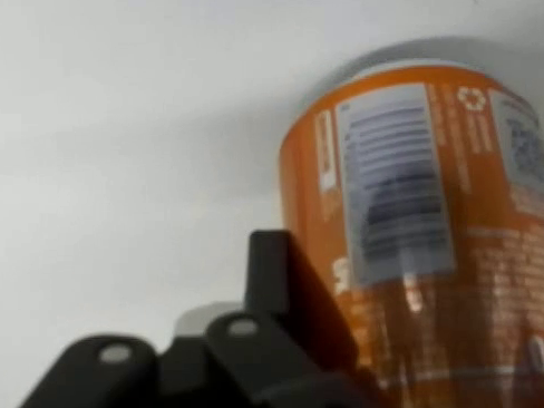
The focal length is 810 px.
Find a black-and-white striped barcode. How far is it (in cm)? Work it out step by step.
Pixel: (397, 220)
Edges: (344, 191), (441, 175)
Apparent size = sqrt((441 - 344)**2 + (191 - 175)**2) = 98 px
Physical size ~ 1.7 cm
Distance = focal length * physical size / apparent size = 810 * 1.7 / 98 = 14.1 cm
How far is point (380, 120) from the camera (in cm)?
15.0
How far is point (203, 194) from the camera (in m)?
0.190
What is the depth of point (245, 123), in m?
0.172
